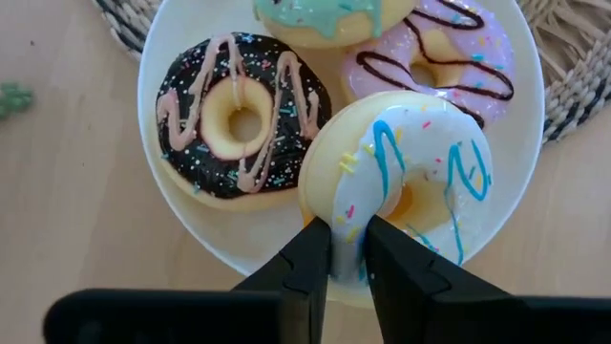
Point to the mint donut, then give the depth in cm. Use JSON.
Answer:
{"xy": [333, 14], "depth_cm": 11.3}

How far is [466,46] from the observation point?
0.463ft

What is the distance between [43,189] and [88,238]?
0.034 metres

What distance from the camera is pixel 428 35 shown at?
0.138m

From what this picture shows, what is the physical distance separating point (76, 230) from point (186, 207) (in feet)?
0.230

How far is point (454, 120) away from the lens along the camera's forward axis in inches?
4.03

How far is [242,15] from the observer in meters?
0.160

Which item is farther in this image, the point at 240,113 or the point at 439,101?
the point at 240,113

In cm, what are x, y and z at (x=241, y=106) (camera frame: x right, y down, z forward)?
(-2.9, -3.0, 13.2)

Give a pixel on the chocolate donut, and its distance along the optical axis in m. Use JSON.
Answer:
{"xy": [239, 114], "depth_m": 0.134}

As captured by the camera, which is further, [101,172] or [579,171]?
[579,171]

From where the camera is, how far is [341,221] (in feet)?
0.292

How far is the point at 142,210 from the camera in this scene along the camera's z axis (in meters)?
0.158

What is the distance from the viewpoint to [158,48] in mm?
143

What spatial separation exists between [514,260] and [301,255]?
0.521ft

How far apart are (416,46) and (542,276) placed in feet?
0.488

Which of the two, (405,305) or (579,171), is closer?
(405,305)

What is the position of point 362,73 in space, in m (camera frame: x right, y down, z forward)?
(0.023, -0.045, 0.134)

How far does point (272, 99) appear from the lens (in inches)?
5.08

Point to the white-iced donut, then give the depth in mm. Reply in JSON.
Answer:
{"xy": [410, 182], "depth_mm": 105}

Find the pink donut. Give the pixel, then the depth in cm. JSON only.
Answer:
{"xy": [449, 53], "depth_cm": 14.0}
